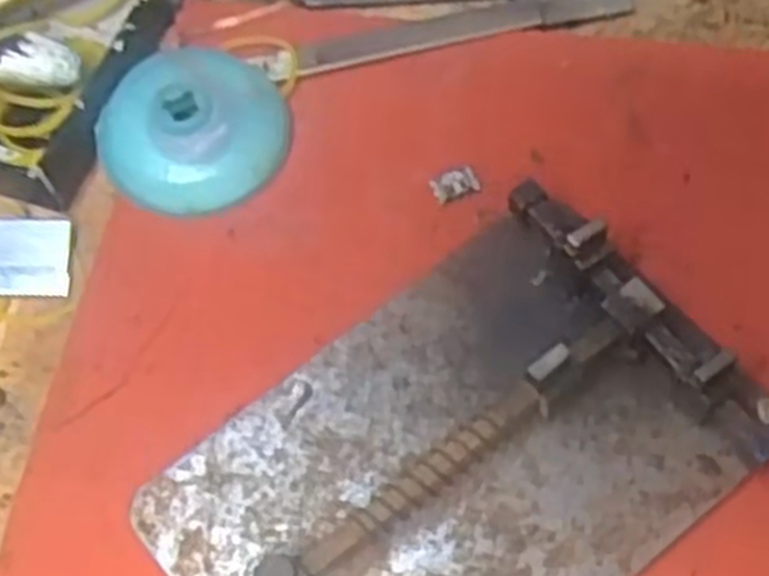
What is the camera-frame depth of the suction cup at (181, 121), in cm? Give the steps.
Edge pixels: (95, 131), (291, 131)
Actual size across the line of sight ≈ 4.6 cm
Size in pixels = 291 - 95 = 196 px
Focal length ≈ 1020 px
Distance = focal length × actual size / size in pixels = 1020 × 4.6 / 196 = 23.9 cm
